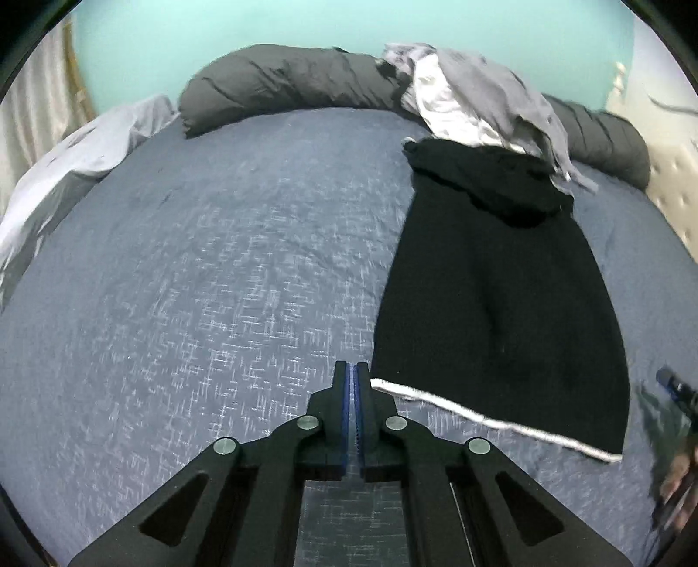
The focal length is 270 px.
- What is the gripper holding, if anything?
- The gripper doesn't appear to be holding anything.
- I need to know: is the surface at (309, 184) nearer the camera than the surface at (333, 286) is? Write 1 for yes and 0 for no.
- 0
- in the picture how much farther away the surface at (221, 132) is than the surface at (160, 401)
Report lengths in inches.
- ~14.9 in
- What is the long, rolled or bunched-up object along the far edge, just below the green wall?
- A dark grey quilt or bedding
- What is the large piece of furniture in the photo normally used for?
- Sleeping or resting
